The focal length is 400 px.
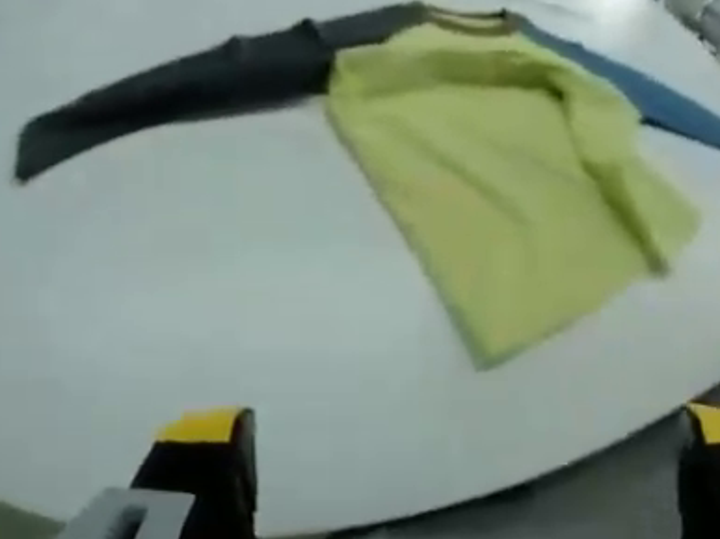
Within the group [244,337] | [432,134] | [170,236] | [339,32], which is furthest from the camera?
[339,32]

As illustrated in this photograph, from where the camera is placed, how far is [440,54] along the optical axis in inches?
11.67

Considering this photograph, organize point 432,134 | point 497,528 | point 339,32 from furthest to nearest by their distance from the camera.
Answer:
point 339,32, point 432,134, point 497,528

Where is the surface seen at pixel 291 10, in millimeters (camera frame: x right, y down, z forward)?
(-96, -284, 373)

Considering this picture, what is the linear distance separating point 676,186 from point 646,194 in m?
0.062

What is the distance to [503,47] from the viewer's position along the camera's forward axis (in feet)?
1.010

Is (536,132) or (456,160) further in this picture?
(536,132)

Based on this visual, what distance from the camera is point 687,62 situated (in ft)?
1.538

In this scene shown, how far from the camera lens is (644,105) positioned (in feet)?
1.131

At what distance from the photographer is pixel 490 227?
9.53 inches

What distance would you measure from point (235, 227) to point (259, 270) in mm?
34

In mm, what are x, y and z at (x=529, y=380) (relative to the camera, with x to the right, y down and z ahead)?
(90, 63, 197)

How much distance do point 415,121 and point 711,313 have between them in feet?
0.939

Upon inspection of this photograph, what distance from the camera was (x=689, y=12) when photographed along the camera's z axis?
1922 mm

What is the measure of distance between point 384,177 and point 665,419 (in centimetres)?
24.6

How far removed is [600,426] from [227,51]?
419 mm

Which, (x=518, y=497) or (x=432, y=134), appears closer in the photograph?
(x=518, y=497)

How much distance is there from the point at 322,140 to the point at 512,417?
218 millimetres

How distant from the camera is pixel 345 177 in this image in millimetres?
258

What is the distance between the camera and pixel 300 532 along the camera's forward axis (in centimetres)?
15.7

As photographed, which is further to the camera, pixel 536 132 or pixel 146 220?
pixel 536 132

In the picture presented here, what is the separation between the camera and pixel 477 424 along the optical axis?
185mm

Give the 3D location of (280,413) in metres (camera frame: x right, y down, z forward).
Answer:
(-0.043, 0.070, 0.185)
